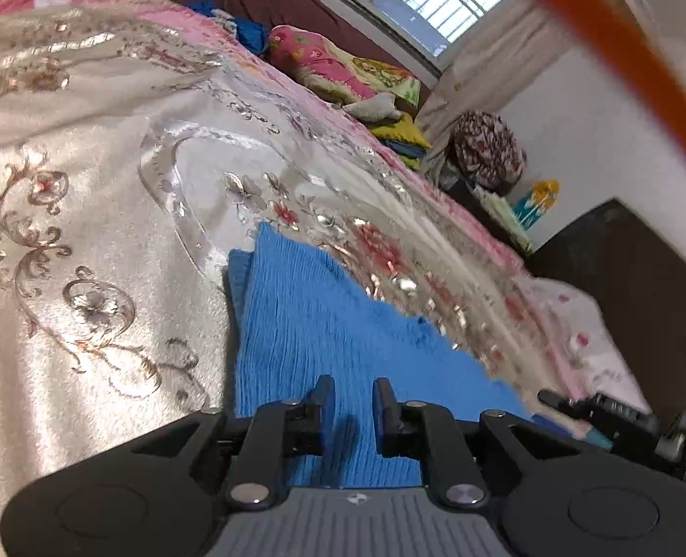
excess range of pixel <386, 255> relative to pixel <195, 527>: 43.4 centimetres
the blue garment located at <315, 313> camera range: 21.8 centimetres
depth at pixel <236, 295>: 20.5 centimetres
farther item, pixel <238, 485> vs the bedspread located at <83, 195>: the bedspread located at <83, 195>
spatial distance the bedspread located at <83, 195> to the blue garment located at <315, 313>: 16.7 centimetres
